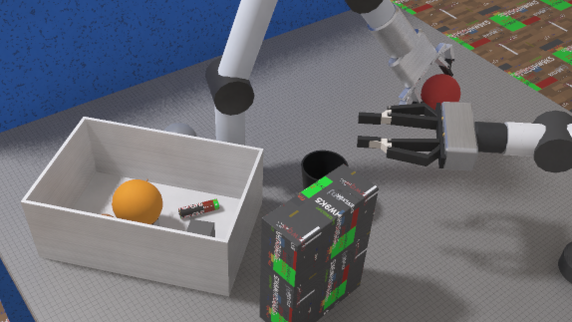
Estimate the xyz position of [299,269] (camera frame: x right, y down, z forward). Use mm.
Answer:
(16, 133, 800)

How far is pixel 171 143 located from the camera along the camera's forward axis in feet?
3.458

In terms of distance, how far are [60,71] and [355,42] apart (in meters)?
0.647

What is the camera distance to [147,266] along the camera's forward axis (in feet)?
3.131

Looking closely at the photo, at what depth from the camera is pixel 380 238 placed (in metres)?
1.055

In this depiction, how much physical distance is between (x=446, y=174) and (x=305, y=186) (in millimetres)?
287

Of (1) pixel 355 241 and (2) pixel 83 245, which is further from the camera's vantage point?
(2) pixel 83 245

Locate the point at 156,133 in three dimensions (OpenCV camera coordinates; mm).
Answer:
(-206, -44, 1047)

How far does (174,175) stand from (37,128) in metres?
0.313

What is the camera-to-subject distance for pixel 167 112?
50.26 inches

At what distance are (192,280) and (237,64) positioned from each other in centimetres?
32.5

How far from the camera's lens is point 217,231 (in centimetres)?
104.8

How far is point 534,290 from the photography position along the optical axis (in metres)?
0.989

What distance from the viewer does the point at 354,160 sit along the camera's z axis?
3.922ft

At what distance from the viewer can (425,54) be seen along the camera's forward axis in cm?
110.3
